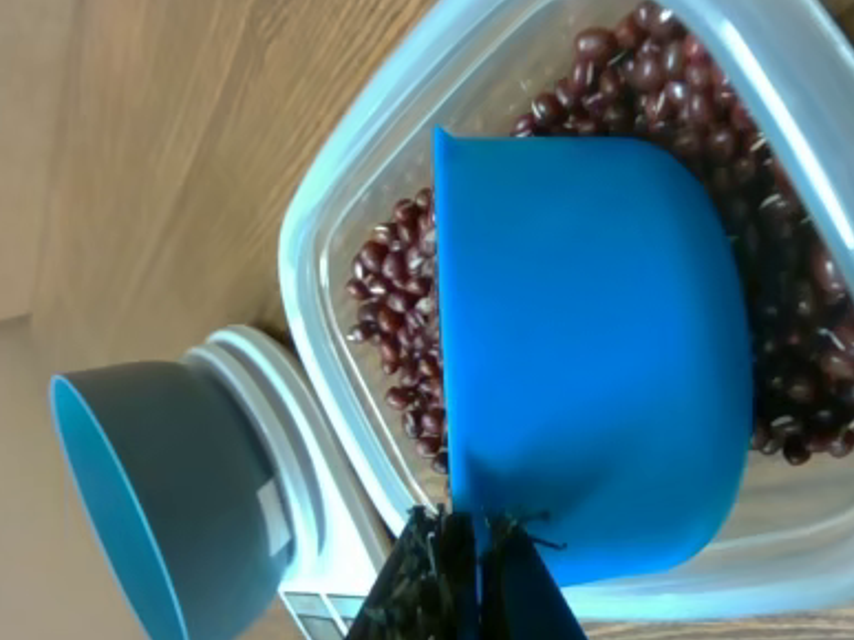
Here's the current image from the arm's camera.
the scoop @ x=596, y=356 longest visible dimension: 7.6 cm
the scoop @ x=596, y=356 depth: 10.9 cm
